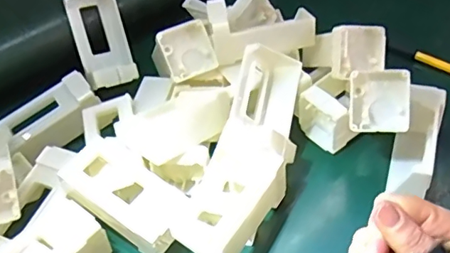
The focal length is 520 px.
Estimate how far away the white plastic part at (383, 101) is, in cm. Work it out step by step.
Endpoints: (384, 69), (384, 132)
Physical span ≈ 5.6 cm
Span in pixels = 132 - 69 = 63 px
Distance from the camera = focal length · physical span / span in pixels = 520 · 5.6 / 63 = 46.2 cm
